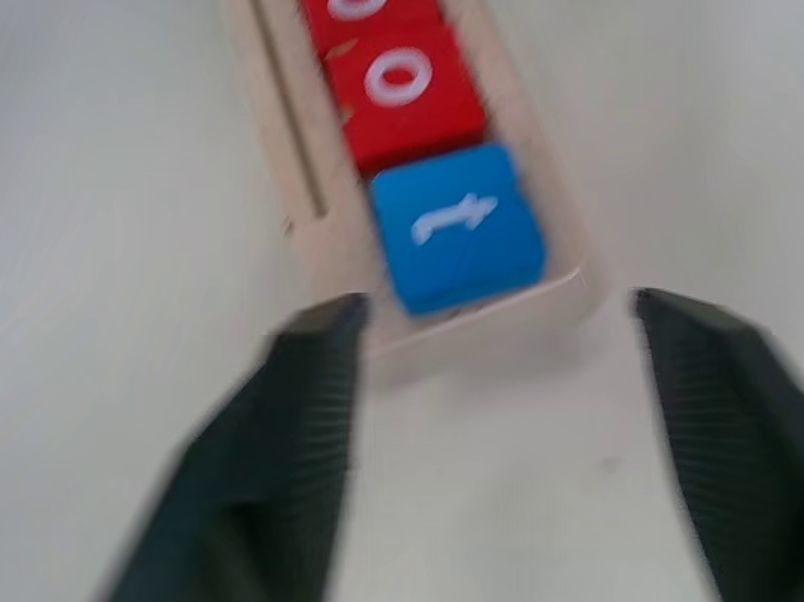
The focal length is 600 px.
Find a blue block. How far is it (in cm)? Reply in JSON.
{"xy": [457, 224], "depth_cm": 11.6}
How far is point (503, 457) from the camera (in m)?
0.136
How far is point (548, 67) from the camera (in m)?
0.168
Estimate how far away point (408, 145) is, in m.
0.125
